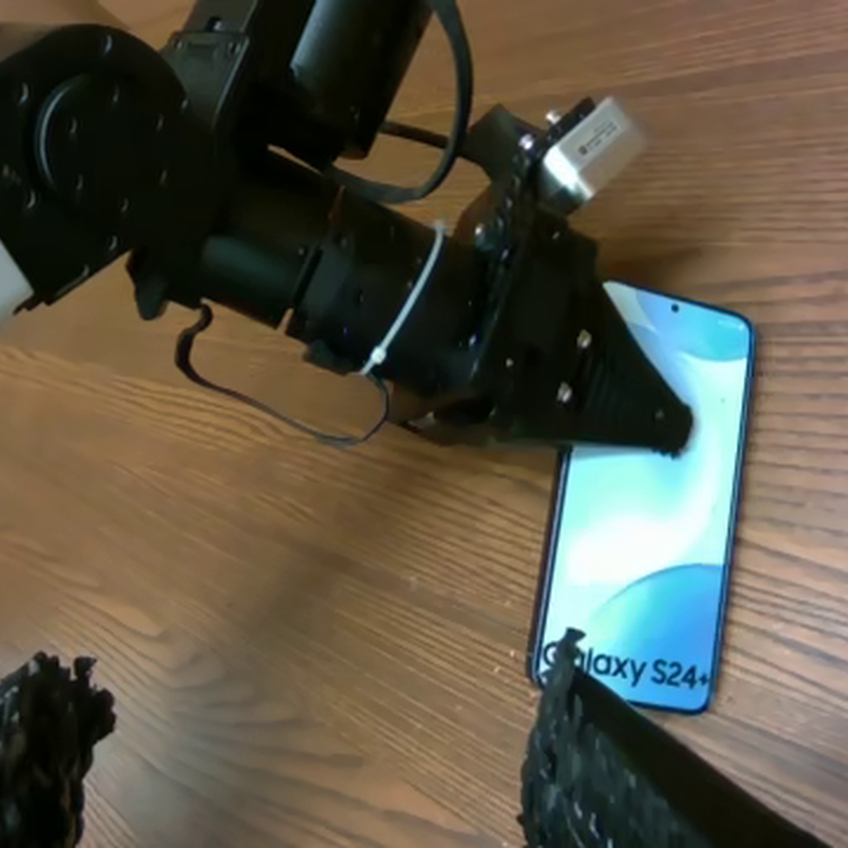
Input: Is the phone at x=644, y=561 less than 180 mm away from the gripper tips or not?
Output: nope
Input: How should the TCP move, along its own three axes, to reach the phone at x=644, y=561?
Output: 128 mm right, 106 mm down, 181 mm forward
